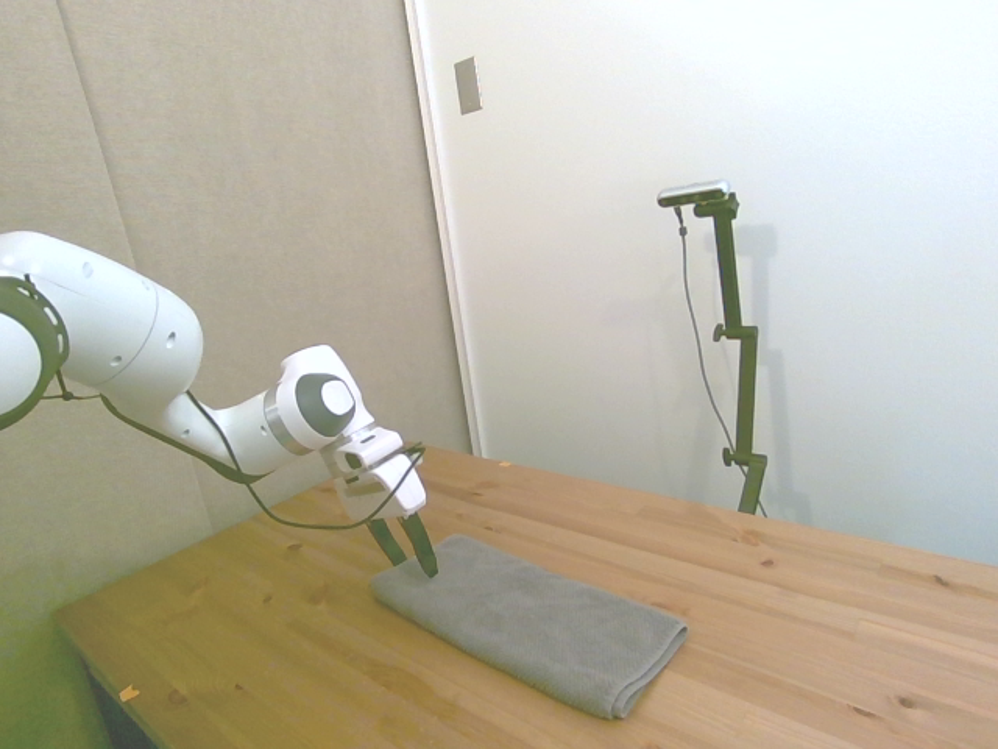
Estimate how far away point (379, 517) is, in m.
0.91
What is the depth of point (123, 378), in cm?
53.6
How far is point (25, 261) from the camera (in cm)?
46.3
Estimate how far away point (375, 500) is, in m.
0.85
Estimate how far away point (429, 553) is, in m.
0.84
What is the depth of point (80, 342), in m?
0.49
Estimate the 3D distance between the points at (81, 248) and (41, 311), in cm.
10.7
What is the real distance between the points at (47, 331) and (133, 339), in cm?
10.2
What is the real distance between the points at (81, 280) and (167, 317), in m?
0.07
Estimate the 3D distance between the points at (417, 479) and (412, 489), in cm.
1.4
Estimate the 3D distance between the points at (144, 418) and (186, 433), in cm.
6.9
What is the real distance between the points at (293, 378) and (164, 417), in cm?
15.8
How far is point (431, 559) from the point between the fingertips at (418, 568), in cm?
5.1
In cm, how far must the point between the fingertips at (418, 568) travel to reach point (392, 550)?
5.3
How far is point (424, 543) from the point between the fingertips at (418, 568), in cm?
6.6
